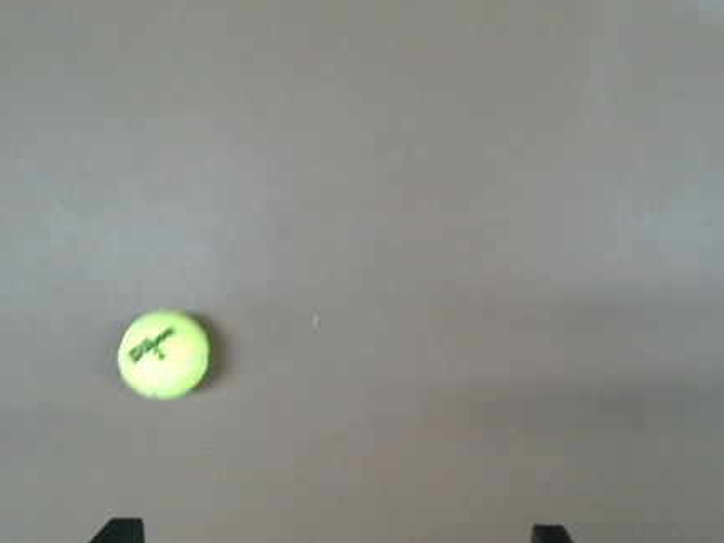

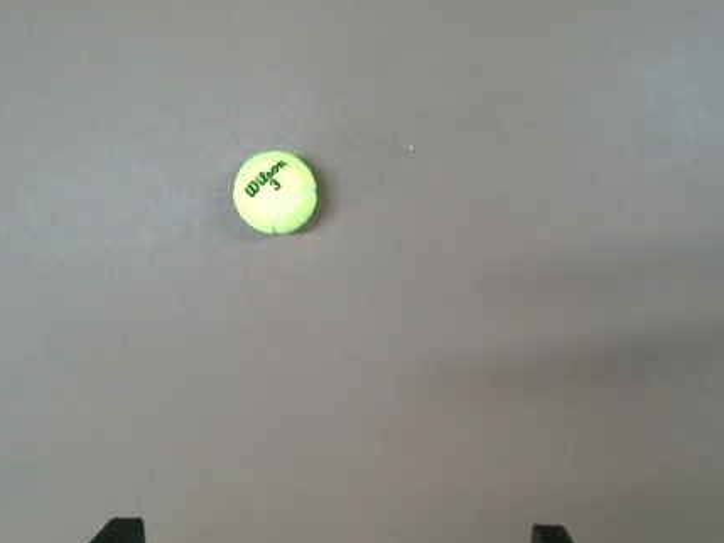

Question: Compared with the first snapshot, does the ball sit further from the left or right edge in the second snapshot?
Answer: left

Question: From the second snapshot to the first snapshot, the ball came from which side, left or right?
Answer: right

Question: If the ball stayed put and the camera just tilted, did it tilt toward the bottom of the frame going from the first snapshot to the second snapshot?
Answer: yes

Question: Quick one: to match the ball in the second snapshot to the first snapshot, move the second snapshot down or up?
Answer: down

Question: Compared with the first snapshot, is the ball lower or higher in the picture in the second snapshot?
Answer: higher

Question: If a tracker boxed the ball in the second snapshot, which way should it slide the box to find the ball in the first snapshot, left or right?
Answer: left

